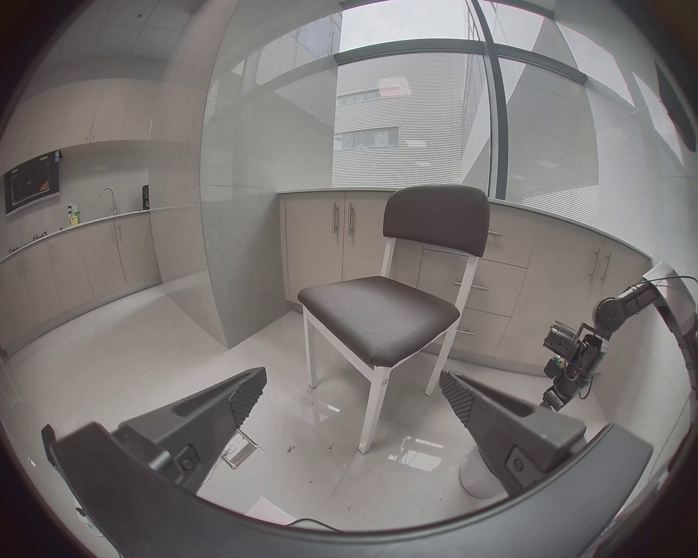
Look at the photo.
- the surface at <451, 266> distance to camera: 0.720 meters
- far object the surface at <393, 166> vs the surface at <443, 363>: The surface at <393, 166>
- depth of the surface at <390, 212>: 0.689 meters
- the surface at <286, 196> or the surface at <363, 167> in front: The surface at <286, 196>
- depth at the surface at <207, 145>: 0.536 meters
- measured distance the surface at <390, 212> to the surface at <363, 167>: 0.874 meters
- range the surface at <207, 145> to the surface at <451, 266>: 1.108 meters
